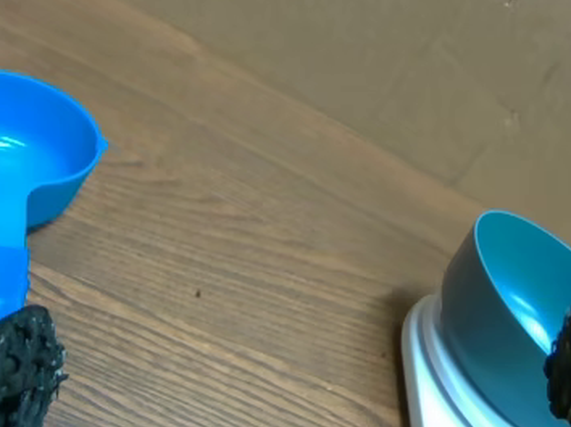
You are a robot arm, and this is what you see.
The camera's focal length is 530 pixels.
Input: Sharing only one half of the picture, left or right, which half would mostly show the white scale located at [452, 414]?
Output: right
Input: If you were moving the blue bowl located at [516, 277] instead, would you move it right or left, as the camera sees it, to put it dead centre?
Output: left
